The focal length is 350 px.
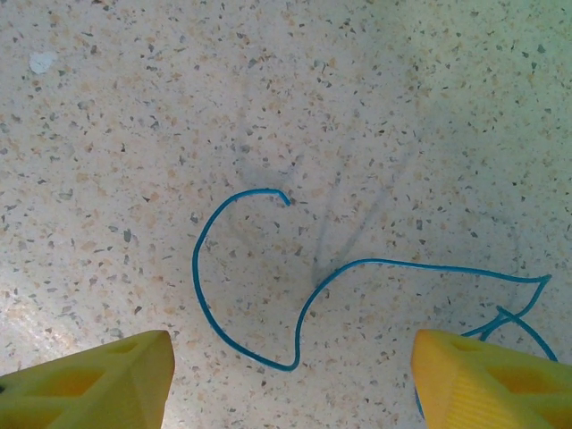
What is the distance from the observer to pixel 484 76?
0.16 meters

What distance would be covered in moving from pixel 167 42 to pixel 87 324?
116 mm

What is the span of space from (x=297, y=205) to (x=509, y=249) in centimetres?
10.5

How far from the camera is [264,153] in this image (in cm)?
14.5

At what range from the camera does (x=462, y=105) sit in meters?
0.16

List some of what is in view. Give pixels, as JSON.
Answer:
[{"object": "thin blue cable", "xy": [196, 268]}]

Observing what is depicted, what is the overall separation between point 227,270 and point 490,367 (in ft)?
0.32

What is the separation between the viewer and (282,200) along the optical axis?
147mm

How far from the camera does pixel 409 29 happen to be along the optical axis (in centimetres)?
15.6

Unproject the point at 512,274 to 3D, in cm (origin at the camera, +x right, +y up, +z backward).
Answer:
(10.7, -2.7, -16.5)

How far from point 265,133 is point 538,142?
13.2 centimetres

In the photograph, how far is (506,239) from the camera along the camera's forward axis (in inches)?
6.48

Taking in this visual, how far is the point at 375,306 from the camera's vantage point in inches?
6.06

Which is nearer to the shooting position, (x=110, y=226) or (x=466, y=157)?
(x=110, y=226)

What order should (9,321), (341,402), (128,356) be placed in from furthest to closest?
(341,402)
(9,321)
(128,356)

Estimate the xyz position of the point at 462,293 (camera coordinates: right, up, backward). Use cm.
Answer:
(8.1, -3.5, -16.1)

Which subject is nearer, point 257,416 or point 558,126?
point 257,416

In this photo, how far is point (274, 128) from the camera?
0.479 ft
